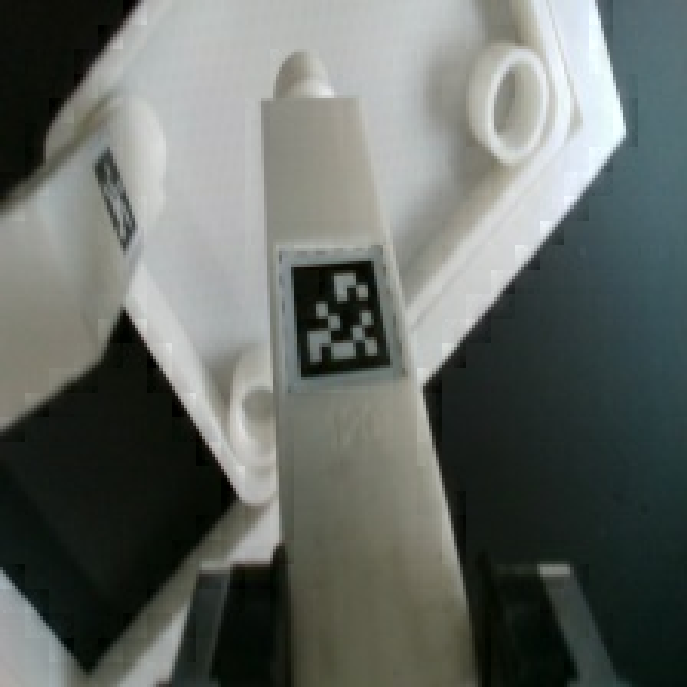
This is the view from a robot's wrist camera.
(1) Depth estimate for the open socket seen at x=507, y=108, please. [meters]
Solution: About 0.270 meters.
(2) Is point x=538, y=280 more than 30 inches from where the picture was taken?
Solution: no
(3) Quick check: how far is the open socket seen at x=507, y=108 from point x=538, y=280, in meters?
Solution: Close to 0.070 meters.
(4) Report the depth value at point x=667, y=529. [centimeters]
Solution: Approximately 37.5 centimeters.
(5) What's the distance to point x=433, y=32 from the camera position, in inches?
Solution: Depth: 10.2 inches.
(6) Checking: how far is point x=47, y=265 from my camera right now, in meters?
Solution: 0.134 meters from the camera.
